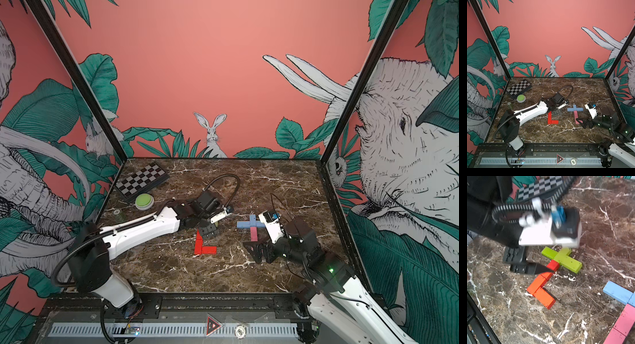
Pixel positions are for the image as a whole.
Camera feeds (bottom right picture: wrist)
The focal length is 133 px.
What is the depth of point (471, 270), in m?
0.541
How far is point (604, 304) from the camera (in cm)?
32.4
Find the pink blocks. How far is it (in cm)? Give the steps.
Pixel: (626, 321)
Edge pixels: (619, 332), (633, 306)
Size in the image = √((633 - 619)² + (332 - 306)²) = 30 px
Real size ≈ 6.0 cm
Distance = focal length · real size / size in the image = 133 · 6.0 / 30 = 26.6 cm
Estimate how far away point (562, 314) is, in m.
0.344
